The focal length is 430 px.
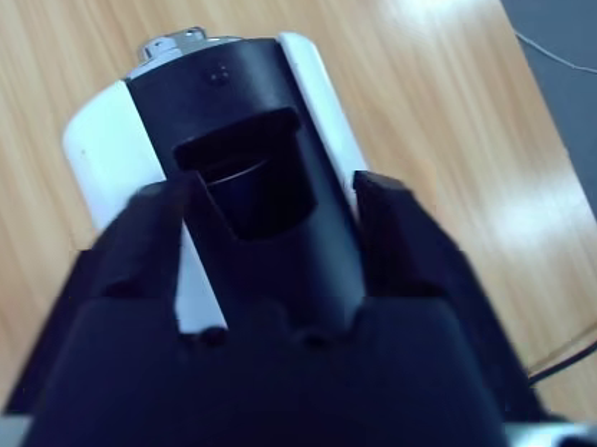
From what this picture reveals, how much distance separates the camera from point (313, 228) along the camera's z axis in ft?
0.403

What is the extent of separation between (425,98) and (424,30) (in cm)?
6.8

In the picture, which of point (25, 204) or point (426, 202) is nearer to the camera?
point (25, 204)

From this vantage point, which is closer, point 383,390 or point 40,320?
point 383,390

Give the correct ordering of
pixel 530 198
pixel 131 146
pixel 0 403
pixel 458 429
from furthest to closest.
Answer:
pixel 530 198
pixel 0 403
pixel 131 146
pixel 458 429

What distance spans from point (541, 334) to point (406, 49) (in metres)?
0.296

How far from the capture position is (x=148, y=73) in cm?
11.9

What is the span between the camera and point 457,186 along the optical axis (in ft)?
1.342

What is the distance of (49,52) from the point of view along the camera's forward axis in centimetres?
30.6

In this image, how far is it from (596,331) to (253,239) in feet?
1.485

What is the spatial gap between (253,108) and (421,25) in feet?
1.157

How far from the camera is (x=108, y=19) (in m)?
0.321

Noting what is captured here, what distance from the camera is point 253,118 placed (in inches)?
4.95

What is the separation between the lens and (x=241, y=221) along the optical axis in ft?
0.417

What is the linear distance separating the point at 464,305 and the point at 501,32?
46.1 cm

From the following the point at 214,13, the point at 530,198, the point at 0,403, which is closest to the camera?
the point at 0,403

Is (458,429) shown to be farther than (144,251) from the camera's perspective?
No

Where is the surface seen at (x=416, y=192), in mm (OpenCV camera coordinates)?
(107, -28, 396)

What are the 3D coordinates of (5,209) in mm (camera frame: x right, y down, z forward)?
(-210, -9, 289)

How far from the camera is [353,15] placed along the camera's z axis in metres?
0.391

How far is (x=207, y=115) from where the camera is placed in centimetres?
12.2

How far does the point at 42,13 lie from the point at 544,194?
476mm

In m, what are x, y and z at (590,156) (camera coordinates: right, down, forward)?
(0.939, -0.217, 1.437)
